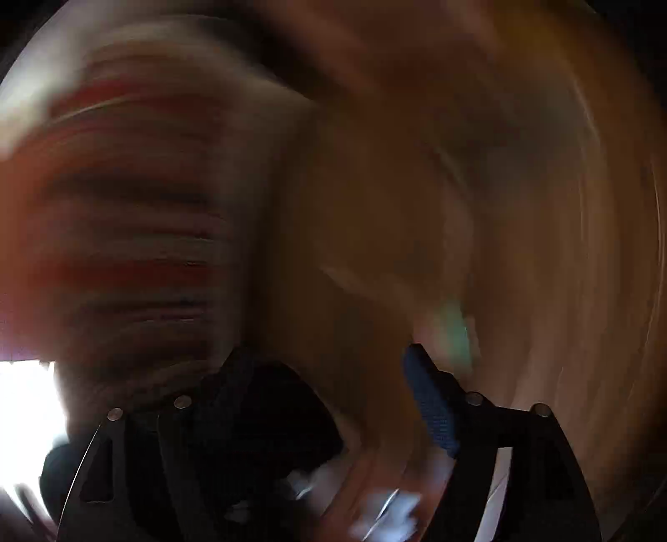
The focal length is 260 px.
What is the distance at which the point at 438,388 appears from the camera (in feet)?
0.242

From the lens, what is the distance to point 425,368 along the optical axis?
0.085 meters

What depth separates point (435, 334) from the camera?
112 mm

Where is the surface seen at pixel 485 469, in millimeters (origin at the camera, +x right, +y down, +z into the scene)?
(38, 45, 41)

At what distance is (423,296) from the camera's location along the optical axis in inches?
4.64

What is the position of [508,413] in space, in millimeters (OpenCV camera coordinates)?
(57, 41, 58)

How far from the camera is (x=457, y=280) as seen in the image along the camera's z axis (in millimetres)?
109

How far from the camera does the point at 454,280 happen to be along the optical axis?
110 mm

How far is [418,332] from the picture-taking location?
0.117 meters

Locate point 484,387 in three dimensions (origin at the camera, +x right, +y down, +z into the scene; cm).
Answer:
(7.1, 4.7, 9.3)

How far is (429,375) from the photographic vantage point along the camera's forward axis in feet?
0.267

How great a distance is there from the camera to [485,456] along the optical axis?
0.044 metres
